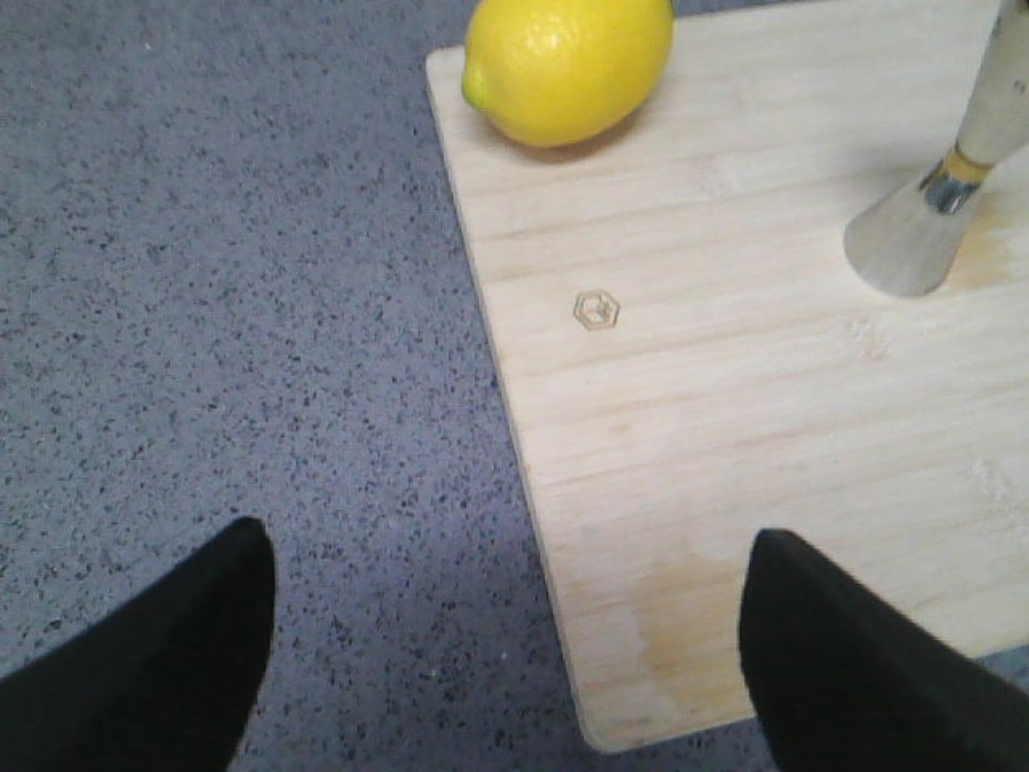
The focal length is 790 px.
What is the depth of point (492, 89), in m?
0.29
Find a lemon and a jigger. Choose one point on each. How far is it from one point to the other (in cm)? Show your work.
Lemon: pixel (555, 68), depth ≈ 27.8 cm
Jigger: pixel (902, 242), depth ≈ 29.0 cm
Gap across the image ≈ 14.0 cm
Depth gap = 29.0 − 27.8 = 1.2 cm
Straight-line distance = √(gap across the image² + depth gap²) = √(14.0² + 1.2²) = 14.1 cm
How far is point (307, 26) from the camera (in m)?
0.37
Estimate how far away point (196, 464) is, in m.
0.28
